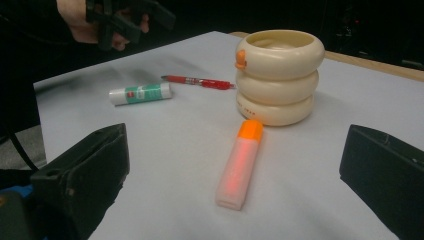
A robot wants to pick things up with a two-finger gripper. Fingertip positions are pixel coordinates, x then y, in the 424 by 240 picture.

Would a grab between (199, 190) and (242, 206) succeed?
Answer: No

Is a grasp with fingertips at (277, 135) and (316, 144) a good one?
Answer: No

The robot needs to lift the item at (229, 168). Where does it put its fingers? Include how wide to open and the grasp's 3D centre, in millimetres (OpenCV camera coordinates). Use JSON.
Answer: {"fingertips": [[220, 157], [265, 166]], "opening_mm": 49, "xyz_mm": [32, 44, 231]}

